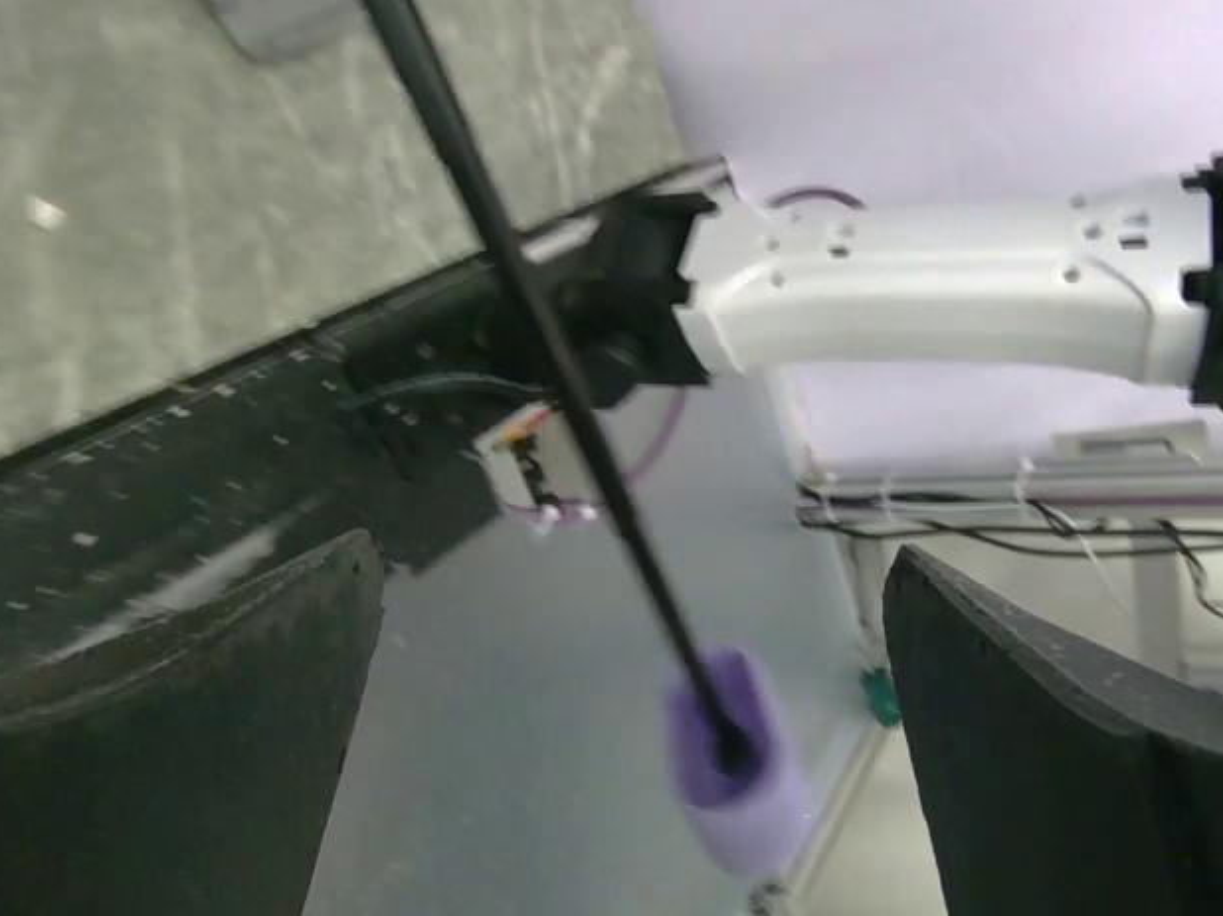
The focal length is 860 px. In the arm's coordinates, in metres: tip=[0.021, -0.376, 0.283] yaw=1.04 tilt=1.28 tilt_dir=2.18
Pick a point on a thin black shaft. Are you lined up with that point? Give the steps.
Thin black shaft: pixel (408, 64)
Where the gripper would land if lowered straight down: (41, 561)
Offset right in the image ≈ -0.042 m (as if seen from straight overhead; perspective puts the point's pixel right of the landing spot)
Offset up in the image ≈ 0.075 m
Image right, in the arm's axes = (cos(yaw), sin(yaw)) = (cos(1.04), sin(1.04)) = (0.506, 0.862)
Image up, in the arm's axes = (-sin(yaw), cos(yaw)) = (-0.862, 0.506)
Move = offset right × image right + offset up × image up = -0.042 × (0.506, 0.862) + 0.075 × (-0.862, 0.506) = (-0.086, 0.002) m
Target = tip + move = (0.021, -0.376) + (-0.086, 0.002) = (-0.065, -0.374) m
Length of the move = √((-0.086)² + 0.002²) = 0.086 m
Lined up (within 0.02 m)? 0.086 ≥ 0.02, so no
